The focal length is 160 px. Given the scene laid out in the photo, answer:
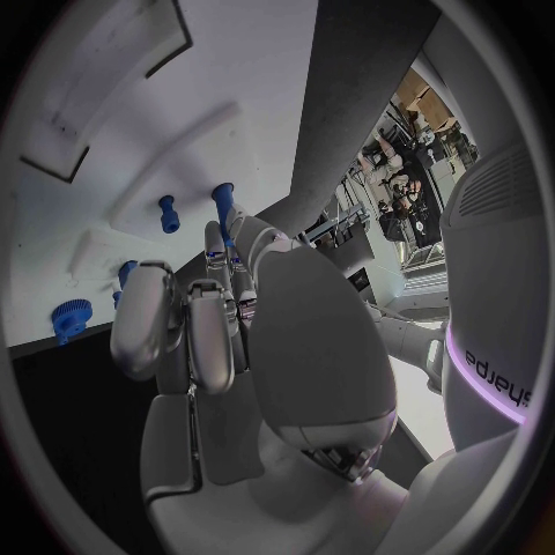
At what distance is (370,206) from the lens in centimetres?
249.3

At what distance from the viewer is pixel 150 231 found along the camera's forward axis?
0.12 meters

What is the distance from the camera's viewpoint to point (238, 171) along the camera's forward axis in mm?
128

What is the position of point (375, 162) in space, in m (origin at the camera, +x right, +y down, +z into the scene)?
(1.637, -1.472, 1.925)

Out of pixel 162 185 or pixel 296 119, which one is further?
pixel 296 119

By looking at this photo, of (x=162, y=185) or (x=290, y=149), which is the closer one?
(x=162, y=185)

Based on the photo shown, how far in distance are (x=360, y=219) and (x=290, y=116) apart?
1615mm

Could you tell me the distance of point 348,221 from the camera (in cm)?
137.2

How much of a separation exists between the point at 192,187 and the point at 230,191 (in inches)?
1.36

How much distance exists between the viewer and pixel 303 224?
51.8 centimetres

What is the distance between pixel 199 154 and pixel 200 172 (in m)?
0.02

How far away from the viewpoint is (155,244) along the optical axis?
0.445 feet

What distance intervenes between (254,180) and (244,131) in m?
0.07

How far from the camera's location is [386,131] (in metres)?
1.56

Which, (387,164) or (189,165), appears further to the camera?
(387,164)

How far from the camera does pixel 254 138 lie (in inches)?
4.13

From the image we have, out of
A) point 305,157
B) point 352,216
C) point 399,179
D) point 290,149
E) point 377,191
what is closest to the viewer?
point 290,149

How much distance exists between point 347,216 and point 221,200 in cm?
143.2

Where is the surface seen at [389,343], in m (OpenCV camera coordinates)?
(0.329, 0.153, 0.354)

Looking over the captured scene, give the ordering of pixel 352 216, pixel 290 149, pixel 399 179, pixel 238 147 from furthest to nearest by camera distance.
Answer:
pixel 399 179
pixel 352 216
pixel 290 149
pixel 238 147

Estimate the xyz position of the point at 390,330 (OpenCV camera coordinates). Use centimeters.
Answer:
(33.3, 12.2, 35.9)

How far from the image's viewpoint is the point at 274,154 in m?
0.14

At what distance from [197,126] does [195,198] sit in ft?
0.19
